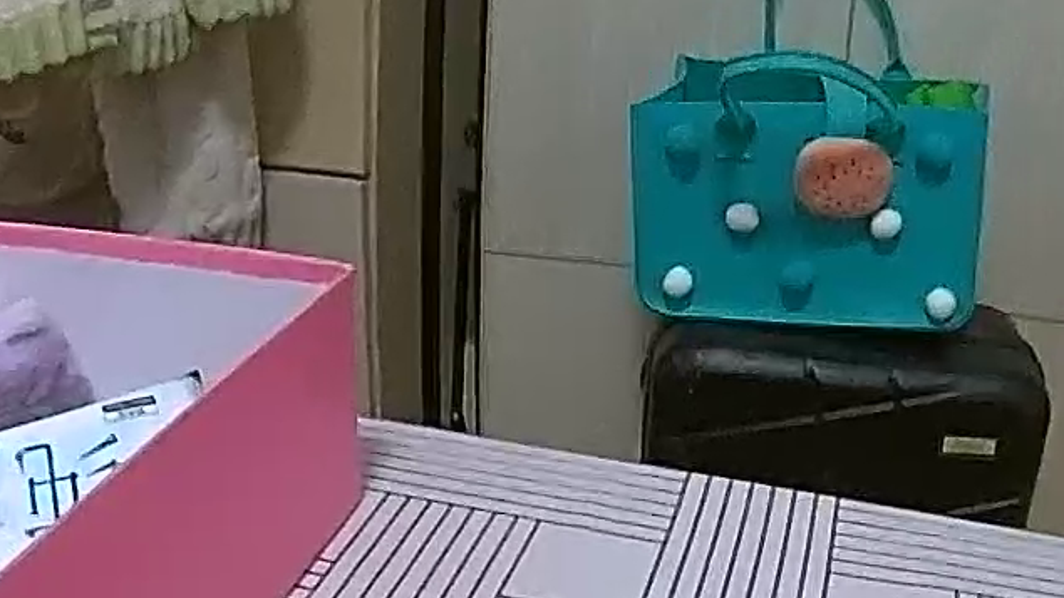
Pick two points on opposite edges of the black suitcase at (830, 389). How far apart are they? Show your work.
Real size ≈ 34.5 cm
Edges: (645, 359), (1049, 425)
Apparent size = √((1049 − 645)² + (425 − 359)²) = 409 px
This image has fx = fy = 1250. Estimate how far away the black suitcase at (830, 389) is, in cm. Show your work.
Distance = focal length × real size ÷ apparent size = 1250 × 34.5 ÷ 409 = 105.4 cm
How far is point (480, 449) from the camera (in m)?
0.579
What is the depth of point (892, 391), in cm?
102.0
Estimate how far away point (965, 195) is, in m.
0.993
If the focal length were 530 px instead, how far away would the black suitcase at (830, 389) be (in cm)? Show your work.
Distance = focal length × real size ÷ apparent size = 530 × 34.5 ÷ 409 = 44.7 cm
